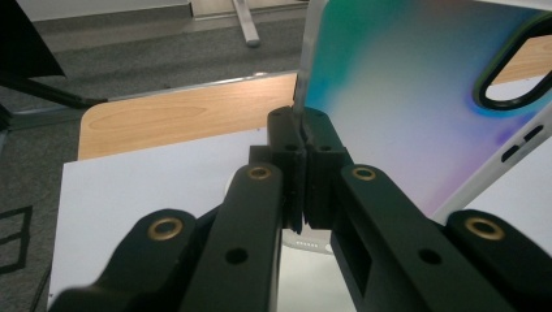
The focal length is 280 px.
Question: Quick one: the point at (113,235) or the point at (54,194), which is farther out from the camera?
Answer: point at (54,194)

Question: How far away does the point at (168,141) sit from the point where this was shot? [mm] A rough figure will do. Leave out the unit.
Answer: 332

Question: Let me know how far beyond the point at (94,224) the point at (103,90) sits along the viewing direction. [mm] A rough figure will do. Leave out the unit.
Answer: 943

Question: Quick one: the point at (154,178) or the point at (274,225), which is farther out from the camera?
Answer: point at (154,178)

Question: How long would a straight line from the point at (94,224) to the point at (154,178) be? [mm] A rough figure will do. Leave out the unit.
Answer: 64

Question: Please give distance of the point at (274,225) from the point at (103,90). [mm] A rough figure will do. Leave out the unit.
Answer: 1385

